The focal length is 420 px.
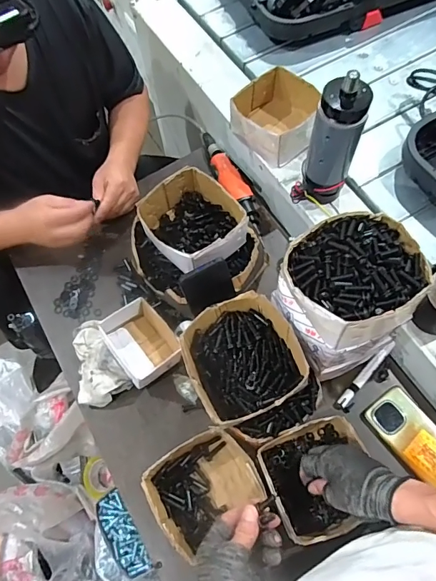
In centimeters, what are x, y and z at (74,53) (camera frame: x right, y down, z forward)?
(-27.1, -44.8, 79.0)

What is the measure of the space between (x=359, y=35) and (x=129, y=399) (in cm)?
89.8

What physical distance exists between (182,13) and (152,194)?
1.910ft

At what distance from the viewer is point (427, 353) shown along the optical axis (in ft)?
2.11

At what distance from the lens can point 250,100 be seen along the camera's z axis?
0.82m

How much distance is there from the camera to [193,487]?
636mm

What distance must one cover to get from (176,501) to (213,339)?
0.805ft

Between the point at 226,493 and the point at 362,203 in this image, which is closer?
the point at 226,493

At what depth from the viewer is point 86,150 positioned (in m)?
0.89

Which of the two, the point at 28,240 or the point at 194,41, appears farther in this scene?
the point at 194,41

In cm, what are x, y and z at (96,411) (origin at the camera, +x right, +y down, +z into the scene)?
(-20.2, 20.2, 69.8)

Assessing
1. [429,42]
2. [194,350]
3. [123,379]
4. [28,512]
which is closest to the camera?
[194,350]

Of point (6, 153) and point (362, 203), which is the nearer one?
point (362, 203)

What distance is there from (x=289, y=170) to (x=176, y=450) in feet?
1.74

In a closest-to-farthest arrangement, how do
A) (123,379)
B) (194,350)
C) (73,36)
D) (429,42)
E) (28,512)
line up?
1. (194,350)
2. (123,379)
3. (73,36)
4. (429,42)
5. (28,512)

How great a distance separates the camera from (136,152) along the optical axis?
0.90 m

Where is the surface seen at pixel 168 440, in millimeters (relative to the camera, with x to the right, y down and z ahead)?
(-80, 243, 674)

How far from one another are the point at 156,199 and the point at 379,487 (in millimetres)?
535

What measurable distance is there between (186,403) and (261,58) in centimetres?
75.3

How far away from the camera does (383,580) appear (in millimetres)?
370

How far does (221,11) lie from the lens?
990 mm

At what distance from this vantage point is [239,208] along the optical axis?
0.69 m

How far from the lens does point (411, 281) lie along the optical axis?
48.9 cm
